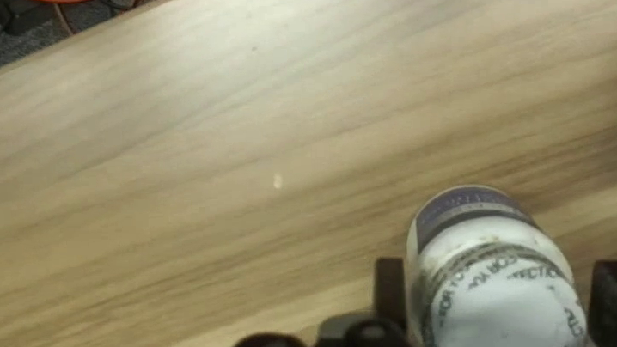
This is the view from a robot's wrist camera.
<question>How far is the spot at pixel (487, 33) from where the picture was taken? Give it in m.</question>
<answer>0.213</answer>
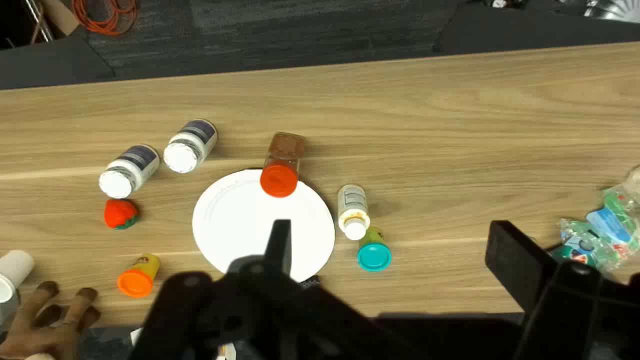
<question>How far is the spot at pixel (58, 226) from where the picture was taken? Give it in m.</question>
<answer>0.593</answer>
